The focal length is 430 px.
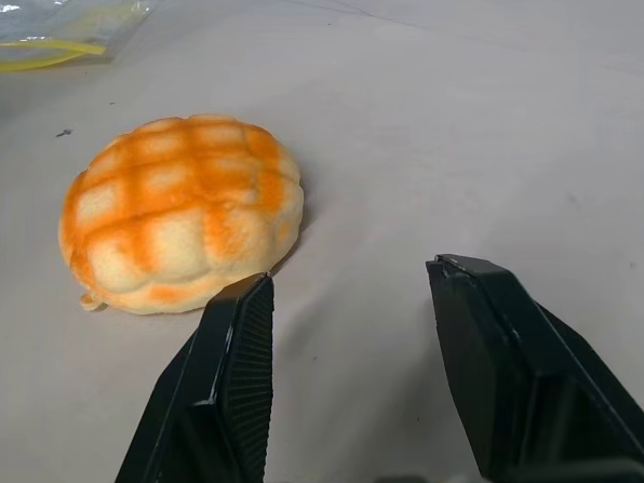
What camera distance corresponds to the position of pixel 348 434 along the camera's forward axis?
0.102 m

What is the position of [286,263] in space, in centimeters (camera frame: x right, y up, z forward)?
(-1.2, -0.7, 14.7)

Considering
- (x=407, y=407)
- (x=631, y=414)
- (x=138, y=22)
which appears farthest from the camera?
(x=138, y=22)

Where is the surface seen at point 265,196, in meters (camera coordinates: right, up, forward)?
(-0.019, 0.015, 0.143)

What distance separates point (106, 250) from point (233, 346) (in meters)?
0.080

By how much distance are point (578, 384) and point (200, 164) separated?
12.0 centimetres

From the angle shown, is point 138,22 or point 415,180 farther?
point 138,22

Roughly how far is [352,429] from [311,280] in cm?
5.1

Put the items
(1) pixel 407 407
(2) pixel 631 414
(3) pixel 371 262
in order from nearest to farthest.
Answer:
(2) pixel 631 414, (1) pixel 407 407, (3) pixel 371 262

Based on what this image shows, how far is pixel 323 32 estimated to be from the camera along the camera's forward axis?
0.899 ft

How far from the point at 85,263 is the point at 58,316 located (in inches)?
0.90

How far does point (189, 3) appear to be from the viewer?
0.328 meters

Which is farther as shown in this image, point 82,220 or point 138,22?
point 138,22

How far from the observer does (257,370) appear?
8.1cm

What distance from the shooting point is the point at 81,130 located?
0.220 m

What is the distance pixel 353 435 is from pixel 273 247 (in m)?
0.065

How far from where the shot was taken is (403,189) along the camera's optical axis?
170mm

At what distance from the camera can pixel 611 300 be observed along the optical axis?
127 millimetres

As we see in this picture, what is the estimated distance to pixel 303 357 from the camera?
0.122m

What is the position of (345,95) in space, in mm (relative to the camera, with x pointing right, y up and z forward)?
(12, 75, 220)

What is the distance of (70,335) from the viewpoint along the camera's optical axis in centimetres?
13.4

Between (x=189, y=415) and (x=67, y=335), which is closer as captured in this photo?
(x=189, y=415)
